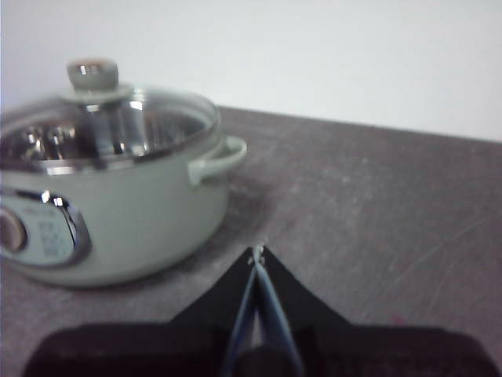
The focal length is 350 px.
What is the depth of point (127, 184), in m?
0.283
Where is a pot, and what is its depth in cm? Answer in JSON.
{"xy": [110, 196], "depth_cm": 28.0}
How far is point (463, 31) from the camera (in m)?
0.631
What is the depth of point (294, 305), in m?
0.088
